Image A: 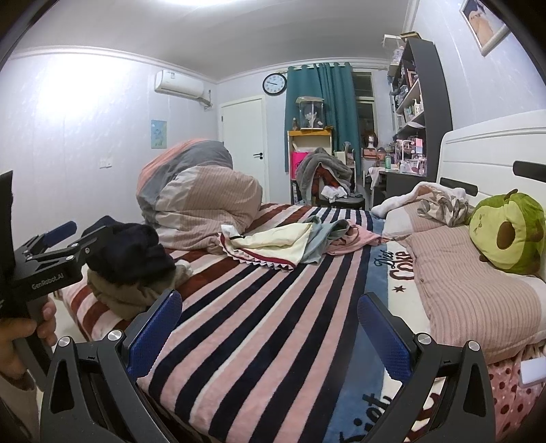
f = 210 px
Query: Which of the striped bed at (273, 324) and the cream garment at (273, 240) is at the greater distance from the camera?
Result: cream garment
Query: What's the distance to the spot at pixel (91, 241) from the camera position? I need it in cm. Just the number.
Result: 13.9
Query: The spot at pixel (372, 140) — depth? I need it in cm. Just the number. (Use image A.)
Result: 258.9
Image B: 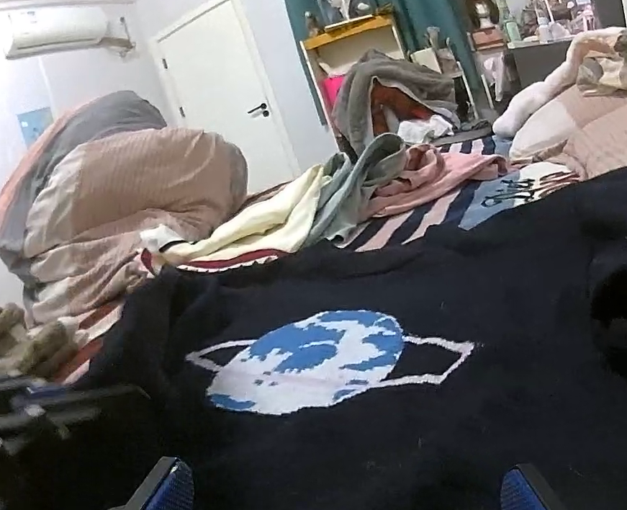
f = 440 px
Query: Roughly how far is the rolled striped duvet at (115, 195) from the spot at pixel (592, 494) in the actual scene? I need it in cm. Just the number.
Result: 90.8
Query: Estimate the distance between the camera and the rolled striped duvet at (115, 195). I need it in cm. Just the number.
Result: 84.1
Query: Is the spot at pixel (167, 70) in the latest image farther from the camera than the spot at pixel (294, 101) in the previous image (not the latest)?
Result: yes
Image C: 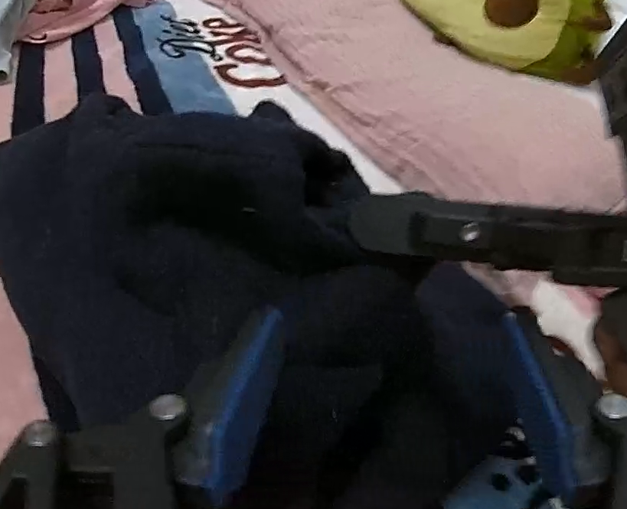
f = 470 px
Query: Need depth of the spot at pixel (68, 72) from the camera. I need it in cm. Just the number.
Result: 41.6
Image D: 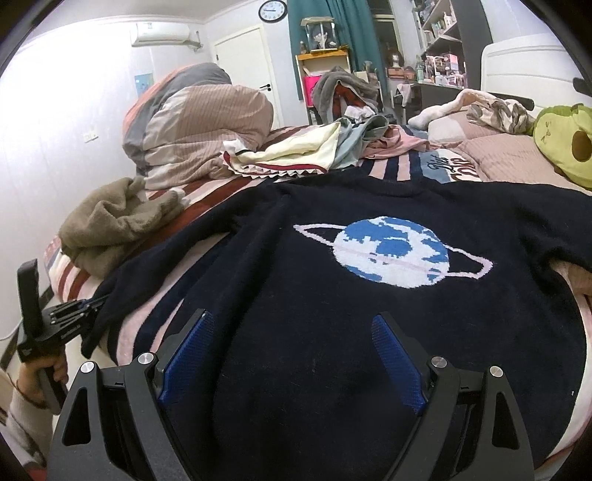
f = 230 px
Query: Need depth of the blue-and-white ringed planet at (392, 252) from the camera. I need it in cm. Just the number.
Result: 24.0
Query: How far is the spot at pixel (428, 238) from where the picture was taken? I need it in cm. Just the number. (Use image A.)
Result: 61.0
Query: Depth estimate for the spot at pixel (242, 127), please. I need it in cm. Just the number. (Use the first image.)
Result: 335.8
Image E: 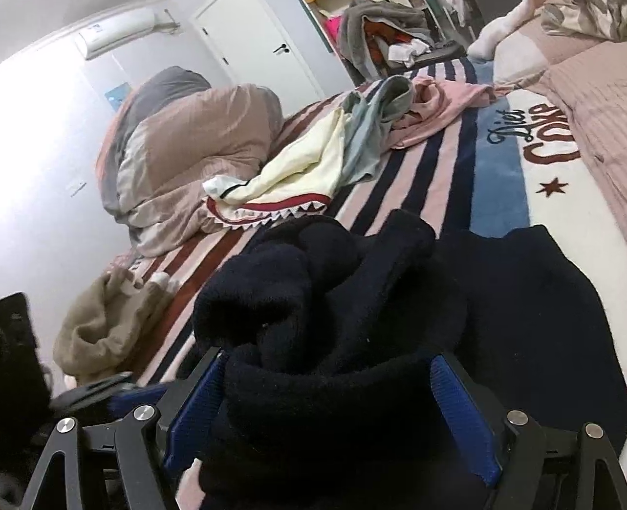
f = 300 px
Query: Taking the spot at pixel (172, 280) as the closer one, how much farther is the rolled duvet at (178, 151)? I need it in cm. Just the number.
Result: 15.0
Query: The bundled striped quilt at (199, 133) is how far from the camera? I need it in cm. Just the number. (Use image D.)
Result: 64.0
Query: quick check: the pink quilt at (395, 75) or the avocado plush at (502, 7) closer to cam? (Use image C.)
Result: pink quilt
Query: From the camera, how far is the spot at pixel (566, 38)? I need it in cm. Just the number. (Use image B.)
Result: 119.5
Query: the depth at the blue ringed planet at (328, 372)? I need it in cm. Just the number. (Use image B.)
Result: 27.8
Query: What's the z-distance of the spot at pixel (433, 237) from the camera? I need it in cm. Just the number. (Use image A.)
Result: 59.2
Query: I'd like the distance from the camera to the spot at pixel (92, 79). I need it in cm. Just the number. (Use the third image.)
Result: 42.0
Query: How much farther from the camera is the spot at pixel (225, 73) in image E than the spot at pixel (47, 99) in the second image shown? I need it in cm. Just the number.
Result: 50.9
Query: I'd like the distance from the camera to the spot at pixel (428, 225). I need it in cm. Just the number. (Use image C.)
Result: 13.6
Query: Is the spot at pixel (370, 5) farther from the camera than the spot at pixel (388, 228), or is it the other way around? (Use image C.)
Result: spot at pixel (370, 5)
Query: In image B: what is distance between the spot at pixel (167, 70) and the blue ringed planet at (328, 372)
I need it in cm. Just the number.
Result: 400.7
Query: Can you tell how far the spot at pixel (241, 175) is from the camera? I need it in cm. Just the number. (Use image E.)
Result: 71.9
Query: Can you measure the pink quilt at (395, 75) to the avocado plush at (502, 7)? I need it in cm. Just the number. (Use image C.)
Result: 24.4
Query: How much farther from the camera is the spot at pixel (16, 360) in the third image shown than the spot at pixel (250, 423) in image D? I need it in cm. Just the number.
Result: 7.8
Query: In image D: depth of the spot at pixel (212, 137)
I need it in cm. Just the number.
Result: 65.1
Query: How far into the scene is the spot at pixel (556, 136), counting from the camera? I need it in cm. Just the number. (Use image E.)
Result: 29.7
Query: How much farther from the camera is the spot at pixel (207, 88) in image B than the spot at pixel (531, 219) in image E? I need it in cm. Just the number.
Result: 329.1
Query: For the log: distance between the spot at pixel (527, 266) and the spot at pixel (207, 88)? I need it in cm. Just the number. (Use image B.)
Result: 369.4
